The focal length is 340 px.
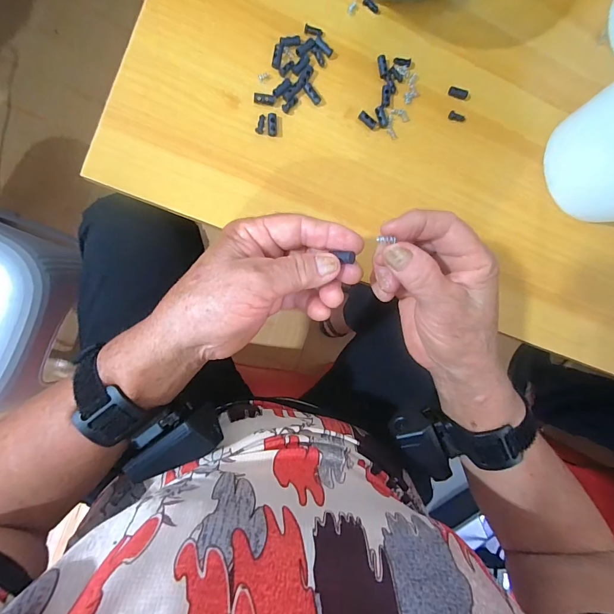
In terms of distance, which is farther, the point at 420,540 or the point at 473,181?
the point at 473,181

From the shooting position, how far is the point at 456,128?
341mm

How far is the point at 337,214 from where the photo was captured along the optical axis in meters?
0.322

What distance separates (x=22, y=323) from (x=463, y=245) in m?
0.535

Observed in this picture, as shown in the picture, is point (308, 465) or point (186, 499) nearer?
point (186, 499)

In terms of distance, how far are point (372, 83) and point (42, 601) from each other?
423 mm

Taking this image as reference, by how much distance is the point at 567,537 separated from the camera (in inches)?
9.76

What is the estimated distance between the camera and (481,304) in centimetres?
20.8

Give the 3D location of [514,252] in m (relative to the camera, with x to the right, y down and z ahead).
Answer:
(0.217, -0.057, 0.360)

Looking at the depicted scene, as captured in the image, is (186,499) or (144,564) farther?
(186,499)

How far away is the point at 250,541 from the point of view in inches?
6.87

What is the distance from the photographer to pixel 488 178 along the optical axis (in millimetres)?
340

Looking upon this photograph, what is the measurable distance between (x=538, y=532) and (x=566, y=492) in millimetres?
36

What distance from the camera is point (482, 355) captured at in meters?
0.221

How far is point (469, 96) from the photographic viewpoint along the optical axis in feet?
1.117

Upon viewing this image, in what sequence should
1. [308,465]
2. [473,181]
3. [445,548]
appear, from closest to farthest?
[445,548]
[308,465]
[473,181]

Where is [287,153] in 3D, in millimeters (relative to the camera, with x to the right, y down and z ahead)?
(-18, -139, 312)

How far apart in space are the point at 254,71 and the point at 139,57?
0.095 metres

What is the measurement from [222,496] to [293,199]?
0.241 m

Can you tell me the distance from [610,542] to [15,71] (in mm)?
1122

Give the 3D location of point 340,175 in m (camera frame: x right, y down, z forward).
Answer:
(0.031, -0.123, 0.322)

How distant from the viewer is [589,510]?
263 millimetres

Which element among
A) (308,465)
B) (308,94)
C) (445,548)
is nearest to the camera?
(445,548)
